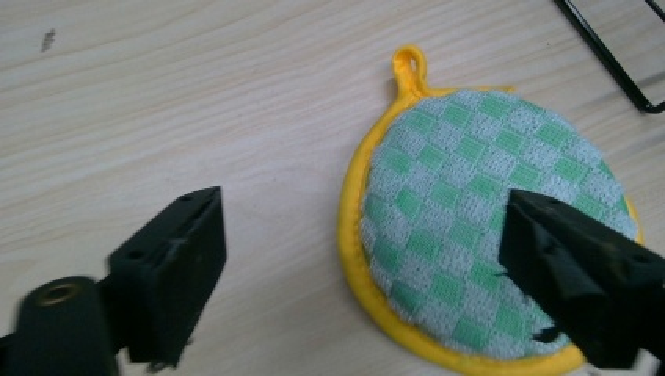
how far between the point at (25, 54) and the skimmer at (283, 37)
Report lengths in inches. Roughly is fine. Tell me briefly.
I don't see a skimmer.

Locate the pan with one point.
I don't see any pan in this image.

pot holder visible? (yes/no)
yes

